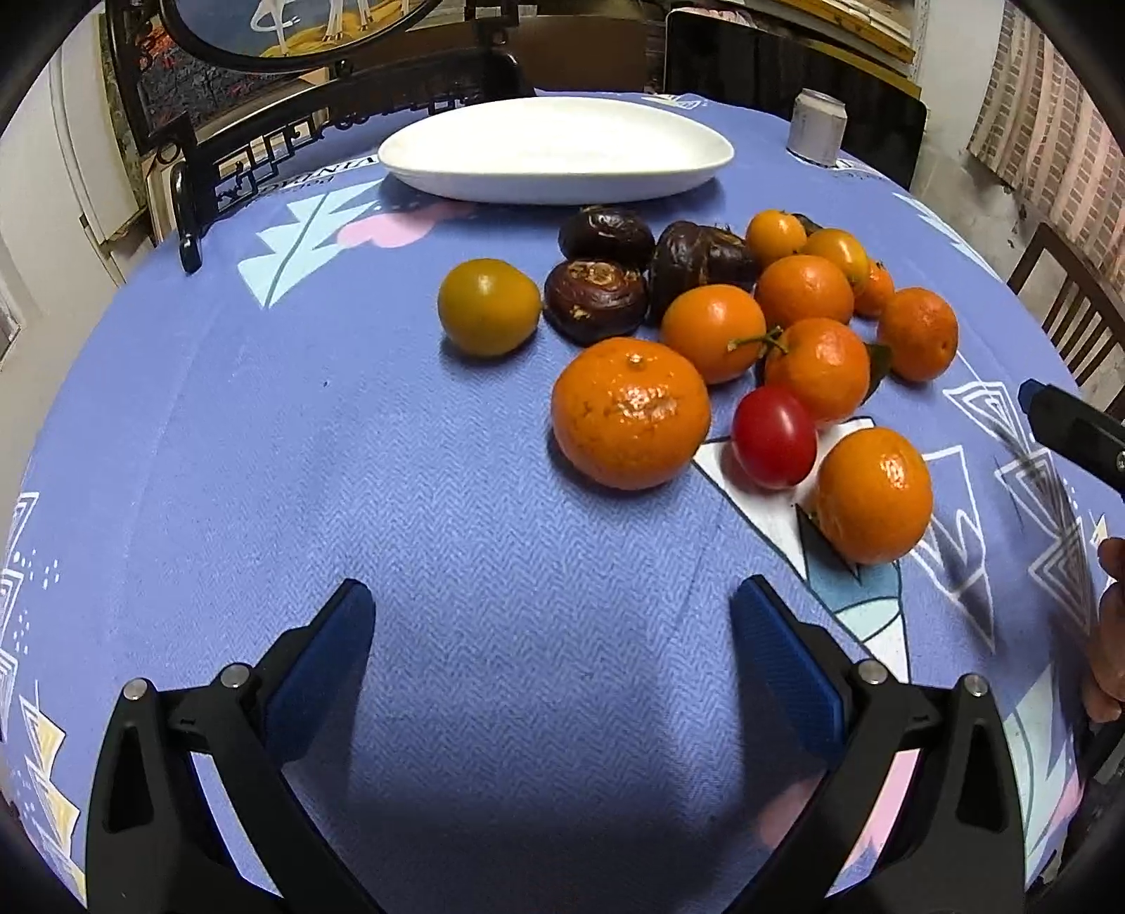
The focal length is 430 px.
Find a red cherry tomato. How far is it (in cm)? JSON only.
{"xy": [771, 429], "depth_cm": 11.4}
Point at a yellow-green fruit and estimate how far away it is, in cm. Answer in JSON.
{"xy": [490, 306], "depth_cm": 13.7}
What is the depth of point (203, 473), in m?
0.130
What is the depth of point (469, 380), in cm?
15.4
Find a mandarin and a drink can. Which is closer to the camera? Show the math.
Mandarin: at (631, 408), depth ≈ 10.6 cm
Drink can: at (818, 147), depth ≈ 32.7 cm
Comparison: 10.6 < 32.7
Closer: mandarin
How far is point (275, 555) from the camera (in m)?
0.115
